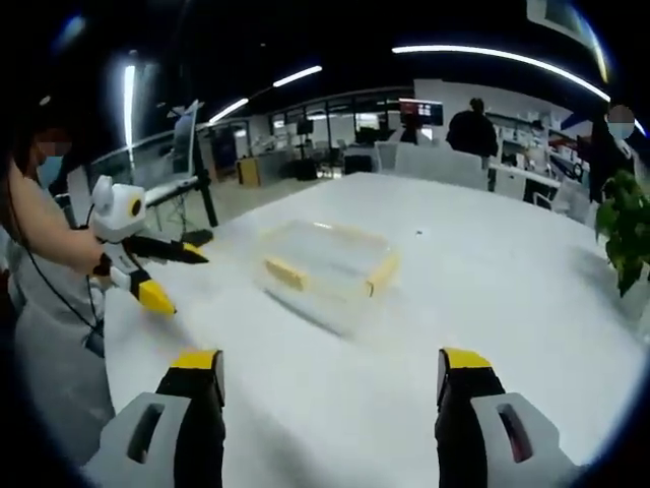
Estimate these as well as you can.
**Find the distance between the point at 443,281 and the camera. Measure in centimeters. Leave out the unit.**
28.7

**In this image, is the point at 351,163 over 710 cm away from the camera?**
No.

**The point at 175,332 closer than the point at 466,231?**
Yes.

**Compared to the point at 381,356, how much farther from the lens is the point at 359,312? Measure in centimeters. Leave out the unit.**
5.7

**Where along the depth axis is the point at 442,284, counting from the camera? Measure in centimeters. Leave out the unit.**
28.2

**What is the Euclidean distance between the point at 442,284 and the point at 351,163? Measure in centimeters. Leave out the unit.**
439.1

